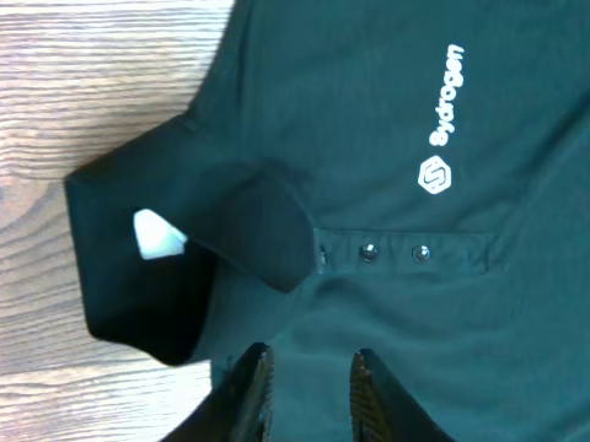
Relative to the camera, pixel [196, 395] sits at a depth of 11 in.
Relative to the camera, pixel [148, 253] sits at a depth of 10 in.
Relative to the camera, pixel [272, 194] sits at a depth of 10 in.
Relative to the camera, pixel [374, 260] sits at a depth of 11 in.
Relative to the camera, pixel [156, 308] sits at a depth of 10 in.
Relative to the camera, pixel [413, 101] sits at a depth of 10 in.
